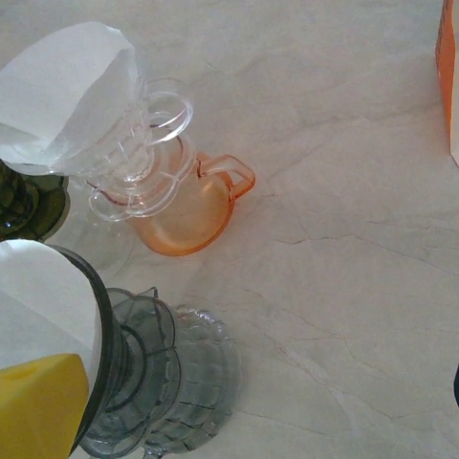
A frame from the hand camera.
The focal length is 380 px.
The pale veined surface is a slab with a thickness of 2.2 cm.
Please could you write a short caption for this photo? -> Clear and gray coffee drippers with paper filters stand beside an orange glass cup on a pale surface.
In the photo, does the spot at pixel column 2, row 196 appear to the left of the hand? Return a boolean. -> True
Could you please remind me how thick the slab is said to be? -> 2.2 cm thick
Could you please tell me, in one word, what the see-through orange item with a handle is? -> Cup
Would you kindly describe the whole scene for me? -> Several translucent vessels and drippers sit on a pale, veined surface, mostly toward the left. A clear dripper and a gray one each hold a white paper filter, and a yellow object overlaps the gray one's filter. Part of an orange and white item shows at the upper right.
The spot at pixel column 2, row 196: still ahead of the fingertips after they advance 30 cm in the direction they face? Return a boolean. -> False
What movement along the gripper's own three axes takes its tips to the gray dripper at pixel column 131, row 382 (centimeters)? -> Left by 7.3 cm, down by 8.7 cm, forward by 7.4 cm.
